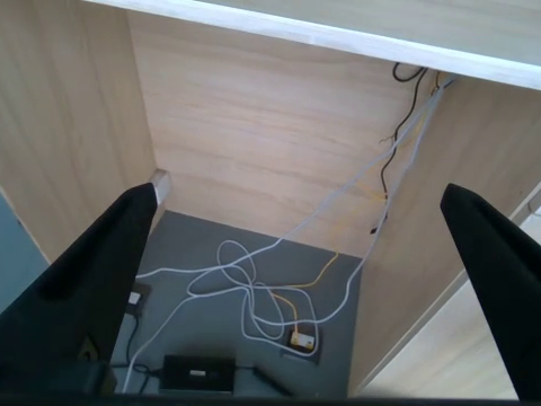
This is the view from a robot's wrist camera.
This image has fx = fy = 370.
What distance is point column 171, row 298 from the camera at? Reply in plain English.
Approximately 108.4 cm.
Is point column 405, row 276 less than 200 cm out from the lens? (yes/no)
Yes
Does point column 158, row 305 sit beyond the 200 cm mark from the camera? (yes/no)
No
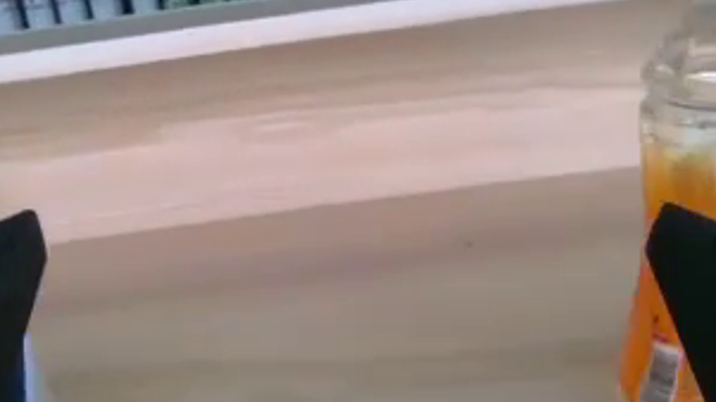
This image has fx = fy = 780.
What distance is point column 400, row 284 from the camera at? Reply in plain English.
Approximately 54.0 cm.
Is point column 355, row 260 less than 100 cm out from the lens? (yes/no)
Yes
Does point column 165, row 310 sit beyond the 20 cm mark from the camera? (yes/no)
Yes
